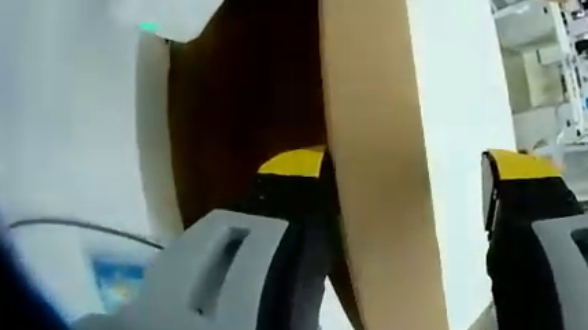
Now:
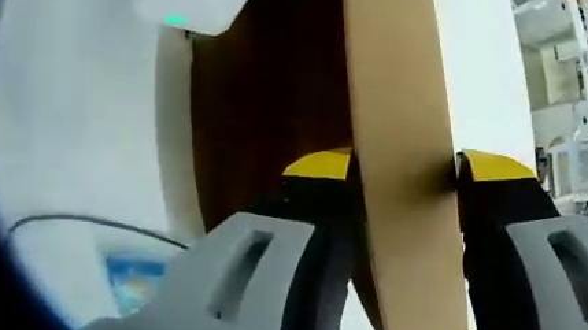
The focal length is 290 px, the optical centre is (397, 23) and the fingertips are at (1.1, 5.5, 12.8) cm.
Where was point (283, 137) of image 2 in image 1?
[259, 141]
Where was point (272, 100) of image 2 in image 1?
[248, 106]
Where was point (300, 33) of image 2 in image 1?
[275, 40]
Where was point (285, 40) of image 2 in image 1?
[261, 46]
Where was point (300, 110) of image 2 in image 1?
[276, 115]
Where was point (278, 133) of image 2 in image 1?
[255, 137]
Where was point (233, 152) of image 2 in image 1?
[211, 156]
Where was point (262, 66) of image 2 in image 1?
[238, 72]
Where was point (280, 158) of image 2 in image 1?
[257, 161]
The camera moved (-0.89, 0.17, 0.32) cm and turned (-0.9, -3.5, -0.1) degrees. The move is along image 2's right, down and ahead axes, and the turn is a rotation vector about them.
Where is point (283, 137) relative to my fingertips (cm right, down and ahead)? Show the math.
Match in image 1: (259, 141)
Lens distortion: too large to triangulate
Depth ~ 26.2 cm
Right of the camera ~ -11.7 cm
Down from the camera ~ 11.7 cm
Offset = (right, down, depth) - fingertips = (-11.7, 11.7, 26.2) - (1.1, 5.5, 12.8) = (-12.8, 6.2, 13.4) cm
Is that point where the fingertips would close? no
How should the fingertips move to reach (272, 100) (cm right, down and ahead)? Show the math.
Match in image 1: (248, 106)
Lens distortion: too large to triangulate
Depth ~ 26.7 cm
Right of the camera ~ -12.7 cm
Down from the camera ~ 7.9 cm
Offset = (right, down, depth) - fingertips = (-12.7, 7.9, 26.7) - (1.1, 5.5, 12.8) = (-13.8, 2.4, 13.9) cm
Is that point where the fingertips would close? no
